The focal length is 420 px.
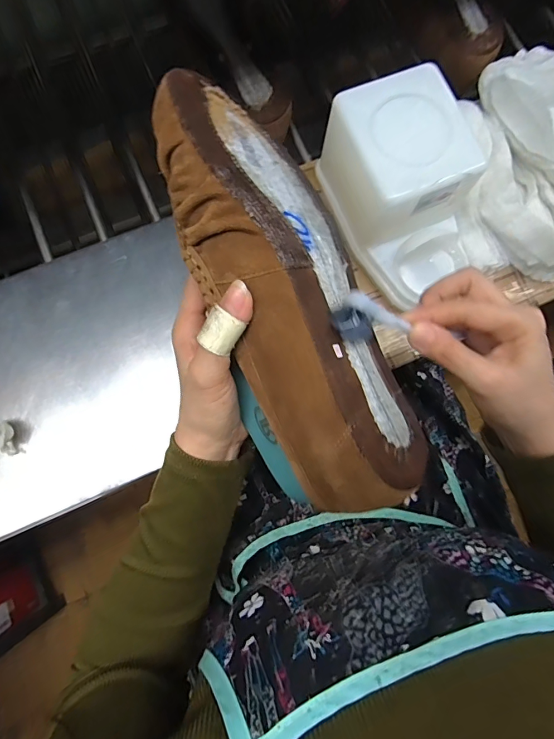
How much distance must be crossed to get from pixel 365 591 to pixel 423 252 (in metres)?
0.309

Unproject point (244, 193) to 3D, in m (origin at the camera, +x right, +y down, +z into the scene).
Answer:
(-0.017, -0.095, 0.221)

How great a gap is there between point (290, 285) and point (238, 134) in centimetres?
10.5

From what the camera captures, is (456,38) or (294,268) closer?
(294,268)

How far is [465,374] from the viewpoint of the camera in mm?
255

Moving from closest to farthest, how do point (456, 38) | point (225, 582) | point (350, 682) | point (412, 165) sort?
point (350, 682) < point (412, 165) < point (225, 582) < point (456, 38)

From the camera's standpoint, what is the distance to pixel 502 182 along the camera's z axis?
392 mm

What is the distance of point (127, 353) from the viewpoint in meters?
0.405

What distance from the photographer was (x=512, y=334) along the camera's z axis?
0.257 m

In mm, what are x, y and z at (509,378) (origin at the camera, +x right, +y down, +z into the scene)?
(139, 5, 252)

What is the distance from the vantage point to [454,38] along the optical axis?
46.0 centimetres

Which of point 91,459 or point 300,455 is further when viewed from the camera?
point 91,459

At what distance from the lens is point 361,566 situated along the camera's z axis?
23.8cm

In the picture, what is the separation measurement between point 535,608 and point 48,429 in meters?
0.392

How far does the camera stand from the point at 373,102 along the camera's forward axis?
337mm

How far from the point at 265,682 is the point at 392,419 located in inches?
5.43

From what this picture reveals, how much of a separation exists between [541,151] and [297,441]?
380 millimetres

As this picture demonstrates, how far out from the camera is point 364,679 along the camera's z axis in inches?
7.11

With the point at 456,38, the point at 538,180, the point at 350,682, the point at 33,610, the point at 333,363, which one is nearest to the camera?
the point at 350,682

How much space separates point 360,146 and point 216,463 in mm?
268

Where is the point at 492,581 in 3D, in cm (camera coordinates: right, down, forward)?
(10.9, 10.6, 21.5)

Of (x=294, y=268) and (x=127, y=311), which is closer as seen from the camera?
(x=294, y=268)

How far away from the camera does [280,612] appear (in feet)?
0.719
